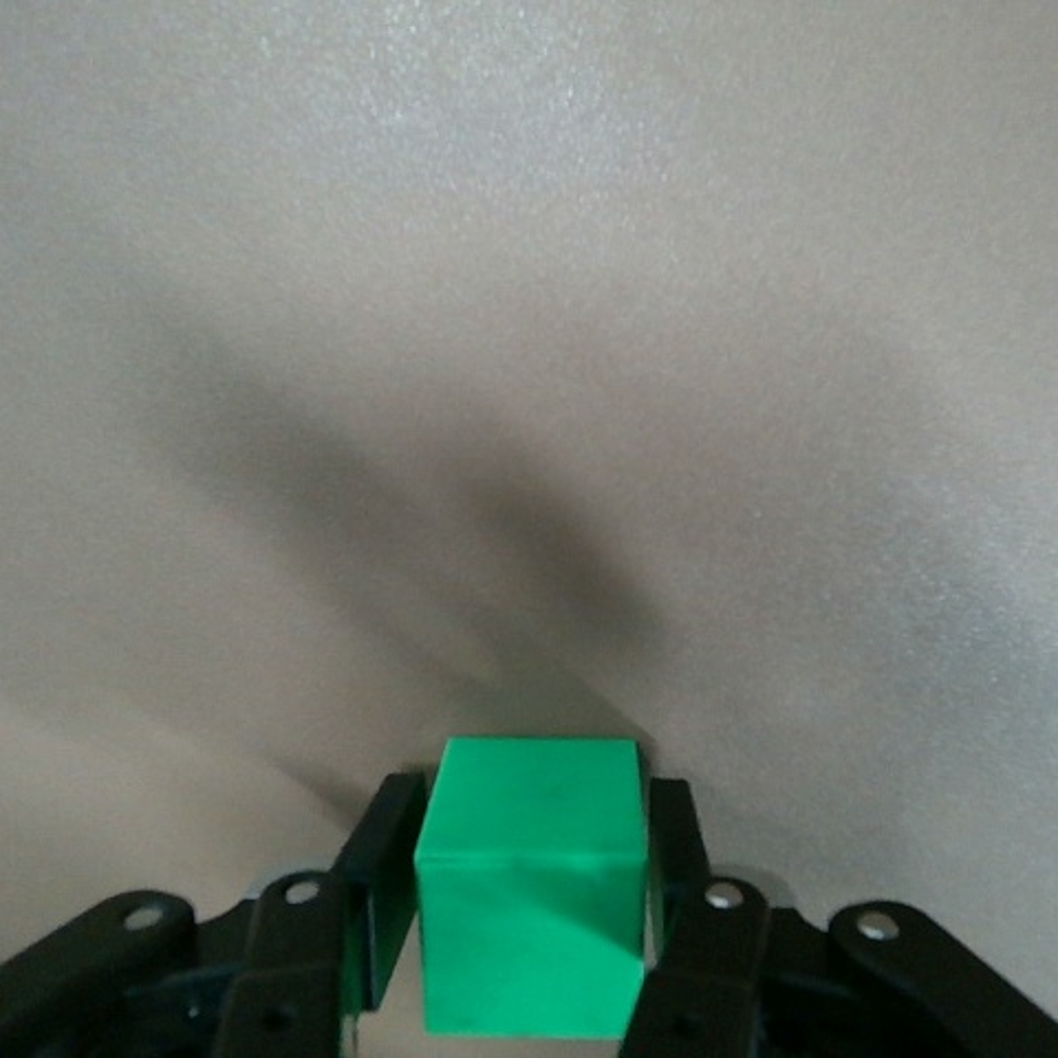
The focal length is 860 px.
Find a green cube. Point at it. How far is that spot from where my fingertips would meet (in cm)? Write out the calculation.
Where the fingertips would meet: pixel (535, 861), depth: about 16.4 cm
Green cube: pixel (534, 913), depth: about 11.8 cm
Ahead = object depth - fingertip depth = 11.8 - 16.4 = -4.6 cm
Right of the fingertips: about 0.3 cm
Down from the fingertips: about -1.0 cm
Total distance = sqrt(ahead^2 + right^2 + down^2) = sqrt((-4.6)^2 + 0.3^2 + (-1.0)^2) = 4.7 cm
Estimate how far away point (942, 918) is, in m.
0.159
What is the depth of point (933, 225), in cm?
13.0
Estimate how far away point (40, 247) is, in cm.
13.3
